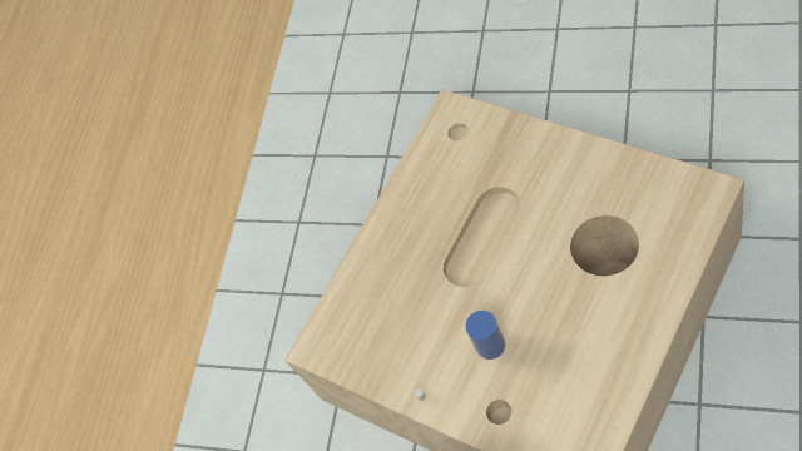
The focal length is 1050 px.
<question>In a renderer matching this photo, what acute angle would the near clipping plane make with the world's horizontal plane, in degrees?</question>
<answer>32 degrees</answer>
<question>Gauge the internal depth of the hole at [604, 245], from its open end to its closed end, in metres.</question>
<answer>0.062 meters</answer>
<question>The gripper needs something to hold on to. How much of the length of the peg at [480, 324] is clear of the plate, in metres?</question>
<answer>0.030 meters</answer>
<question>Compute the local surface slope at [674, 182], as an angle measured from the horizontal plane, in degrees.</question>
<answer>0 degrees</answer>
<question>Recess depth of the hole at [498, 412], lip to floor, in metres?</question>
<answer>0.013 meters</answer>
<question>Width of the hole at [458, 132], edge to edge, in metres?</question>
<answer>0.014 meters</answer>
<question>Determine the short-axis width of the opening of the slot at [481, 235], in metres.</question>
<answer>0.028 meters</answer>
